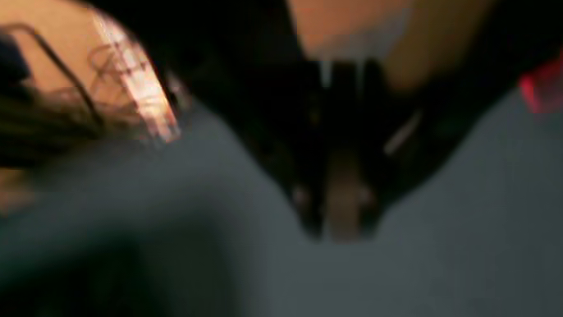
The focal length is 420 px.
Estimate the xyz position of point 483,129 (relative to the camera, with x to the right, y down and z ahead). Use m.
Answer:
(0.113, -0.017, 0.225)

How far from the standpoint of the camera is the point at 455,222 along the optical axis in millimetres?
221

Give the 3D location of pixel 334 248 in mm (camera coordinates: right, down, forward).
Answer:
(27, 50, 226)

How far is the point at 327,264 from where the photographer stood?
22.5 centimetres

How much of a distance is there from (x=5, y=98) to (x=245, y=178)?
251mm

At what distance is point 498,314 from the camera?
8.45 inches

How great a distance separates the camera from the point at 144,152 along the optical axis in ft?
0.78

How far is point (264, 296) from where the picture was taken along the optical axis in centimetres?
22.6

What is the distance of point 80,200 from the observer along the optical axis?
23.8 centimetres

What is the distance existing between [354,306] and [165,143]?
0.441 ft

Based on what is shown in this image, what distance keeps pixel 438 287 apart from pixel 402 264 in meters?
0.02

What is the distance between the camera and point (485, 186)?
22.2 centimetres

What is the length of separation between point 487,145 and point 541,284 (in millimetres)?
81

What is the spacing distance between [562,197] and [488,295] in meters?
0.07

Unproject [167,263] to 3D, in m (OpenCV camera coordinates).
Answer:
(-0.059, 0.055, 0.232)

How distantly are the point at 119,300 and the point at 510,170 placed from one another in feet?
0.71

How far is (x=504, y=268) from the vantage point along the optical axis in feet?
0.71

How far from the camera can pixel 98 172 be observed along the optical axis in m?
0.24
